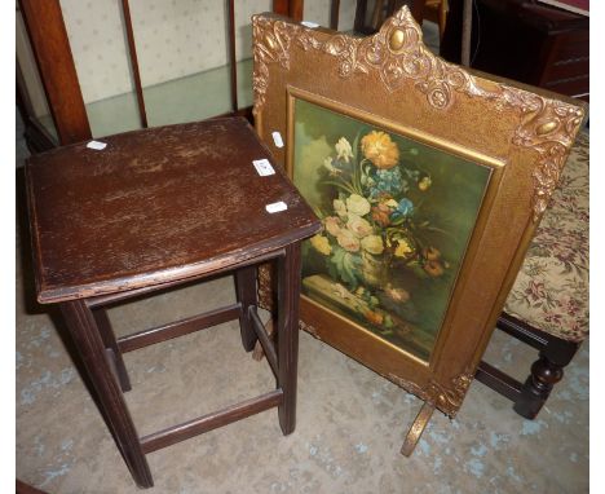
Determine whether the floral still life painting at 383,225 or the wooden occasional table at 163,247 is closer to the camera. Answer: the wooden occasional table
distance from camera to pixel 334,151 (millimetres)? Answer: approx. 973 millimetres
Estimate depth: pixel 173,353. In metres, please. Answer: approx. 1.271 metres
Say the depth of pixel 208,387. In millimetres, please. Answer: approx. 1213 millimetres
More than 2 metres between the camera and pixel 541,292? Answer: no
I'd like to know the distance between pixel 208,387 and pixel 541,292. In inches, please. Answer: approx. 23.6 inches
